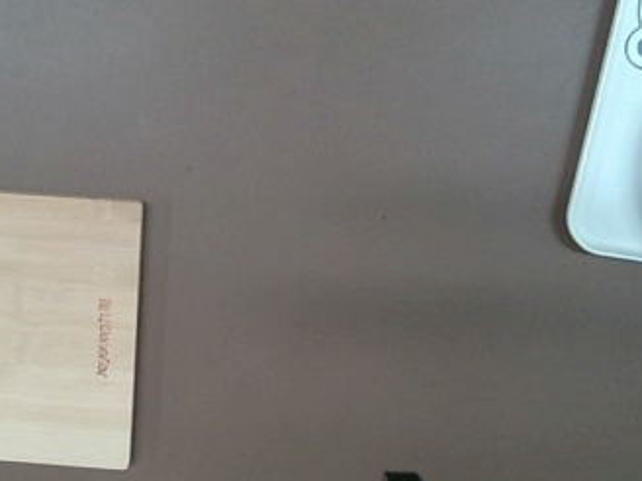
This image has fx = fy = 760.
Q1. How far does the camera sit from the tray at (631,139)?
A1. Close to 66.4 centimeters.

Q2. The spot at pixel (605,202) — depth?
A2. It's roughly 67.0 centimeters from the lens.

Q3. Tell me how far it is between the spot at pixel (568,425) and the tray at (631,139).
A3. Close to 25.3 centimeters.

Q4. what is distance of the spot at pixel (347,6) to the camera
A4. Maybe 61.5 centimeters.

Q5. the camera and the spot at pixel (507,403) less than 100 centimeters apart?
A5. Yes

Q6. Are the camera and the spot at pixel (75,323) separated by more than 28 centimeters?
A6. Yes

